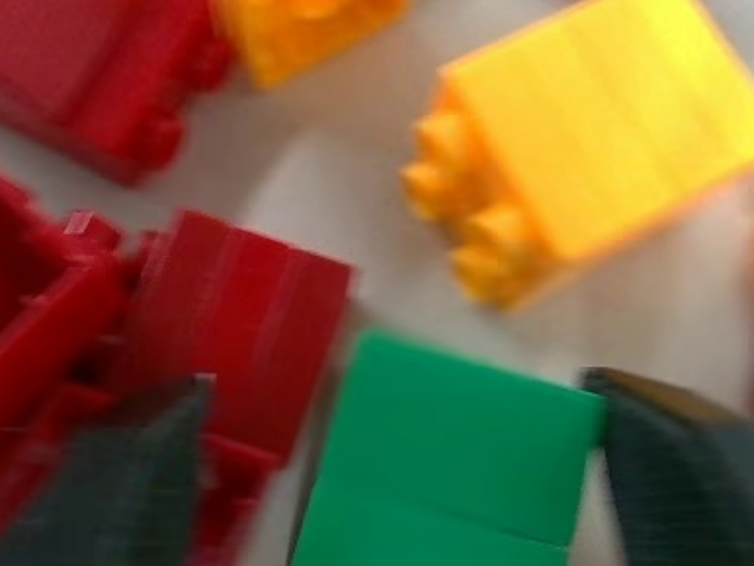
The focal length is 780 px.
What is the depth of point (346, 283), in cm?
11.0
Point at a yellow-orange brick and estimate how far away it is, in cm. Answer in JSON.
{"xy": [565, 137], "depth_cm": 10.0}
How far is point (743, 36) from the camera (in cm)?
13.5
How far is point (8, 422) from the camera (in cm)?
9.8
